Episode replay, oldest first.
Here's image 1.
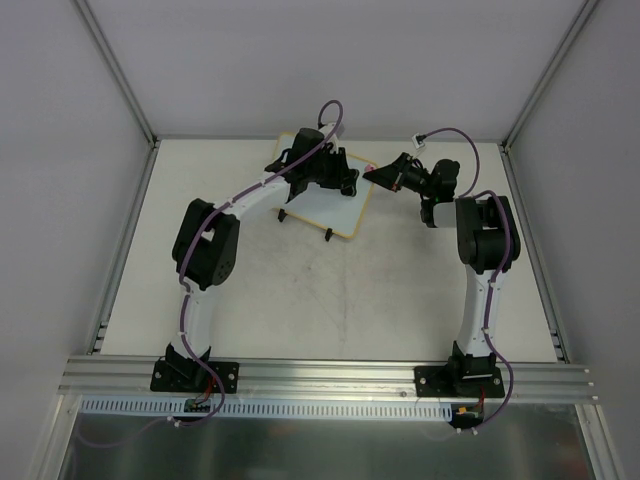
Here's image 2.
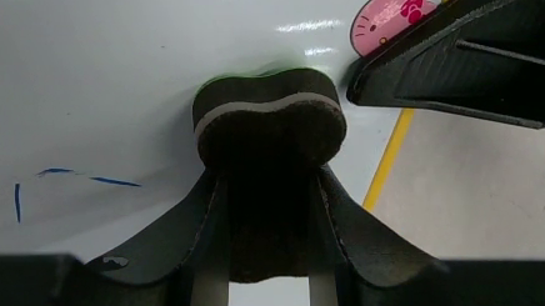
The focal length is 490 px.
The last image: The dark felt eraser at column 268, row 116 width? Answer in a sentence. I'd say 2.3 cm.
